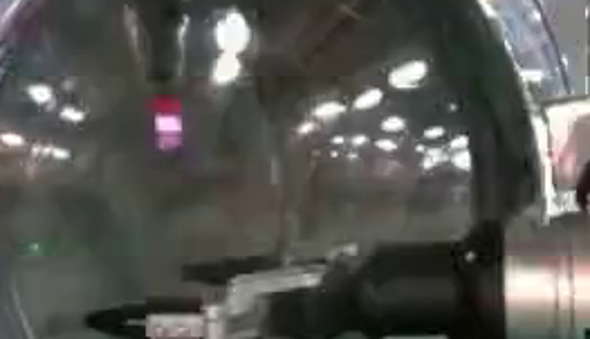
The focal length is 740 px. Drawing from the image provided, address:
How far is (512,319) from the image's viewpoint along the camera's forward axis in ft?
1.008

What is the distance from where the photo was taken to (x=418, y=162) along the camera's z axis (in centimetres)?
56.7

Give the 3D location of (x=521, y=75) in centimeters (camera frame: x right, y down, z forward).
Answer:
(17.4, -7.3, 55.2)

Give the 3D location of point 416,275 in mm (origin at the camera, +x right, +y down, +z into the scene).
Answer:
(54, 47, 326)

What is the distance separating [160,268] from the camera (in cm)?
48.8

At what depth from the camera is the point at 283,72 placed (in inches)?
20.90

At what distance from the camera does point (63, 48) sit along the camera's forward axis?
17.86 inches

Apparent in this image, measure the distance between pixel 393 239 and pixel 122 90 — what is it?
224 millimetres

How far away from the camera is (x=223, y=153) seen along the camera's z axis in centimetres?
51.3

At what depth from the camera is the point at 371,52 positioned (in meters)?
0.551

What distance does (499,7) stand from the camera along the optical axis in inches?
21.70

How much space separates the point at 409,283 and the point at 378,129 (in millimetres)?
247

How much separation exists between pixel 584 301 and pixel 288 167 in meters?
0.273

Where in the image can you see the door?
[241,135]

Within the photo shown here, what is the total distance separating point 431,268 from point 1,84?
0.249 m
